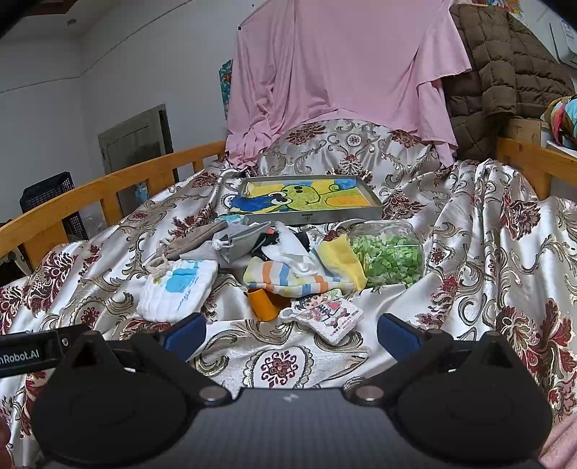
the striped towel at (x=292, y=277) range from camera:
363 millimeters
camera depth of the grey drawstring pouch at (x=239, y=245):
392 millimeters
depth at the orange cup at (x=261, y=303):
327 millimeters
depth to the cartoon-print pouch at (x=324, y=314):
309 millimeters
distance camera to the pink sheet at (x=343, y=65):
1063 millimeters
